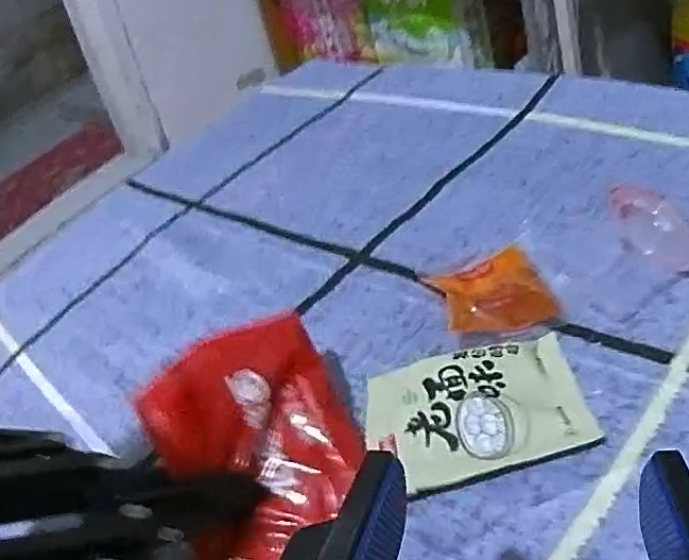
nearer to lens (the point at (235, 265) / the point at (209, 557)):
point at (209, 557)
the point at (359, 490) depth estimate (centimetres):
10.6
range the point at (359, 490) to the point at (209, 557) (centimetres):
12.3
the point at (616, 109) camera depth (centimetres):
36.6
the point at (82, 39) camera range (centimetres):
125.0
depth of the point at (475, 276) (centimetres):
28.8
